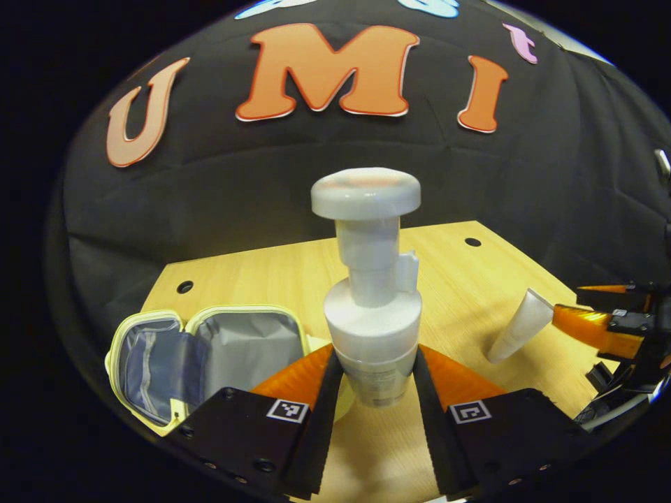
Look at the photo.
Query: How far from the camera would you say the white plastic pump bottle at (372, 321) is?
Result: 0.088 m.
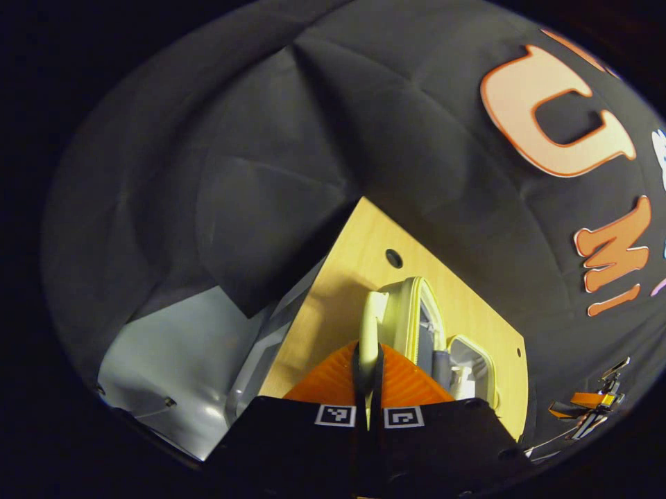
Query: How far from the camera would you say the spot at pixel (326, 364) is?
Result: 0.107 m.
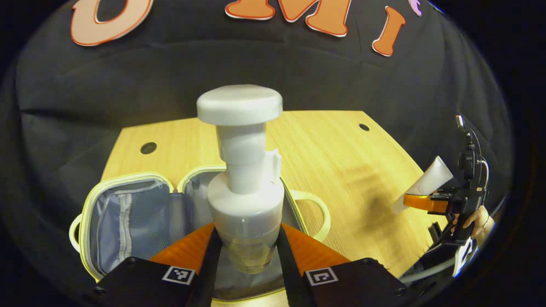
Query: How far from the camera would you say the white foam pump bottle at (245, 200) is?
Result: 0.090 m.
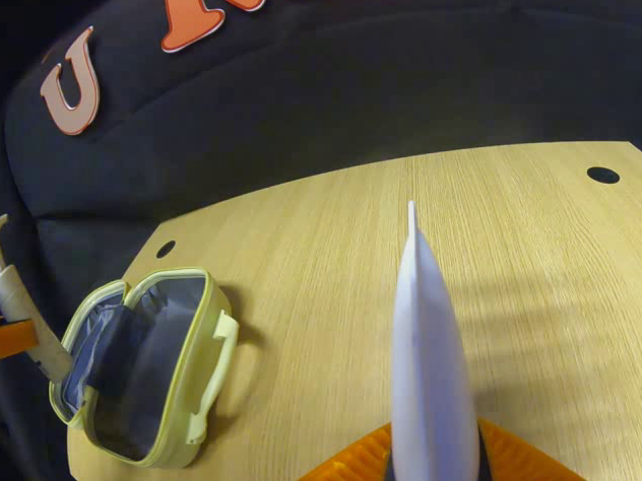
Query: How far from the camera would you say the white tube at (431, 396) is?
Result: 0.086 m.
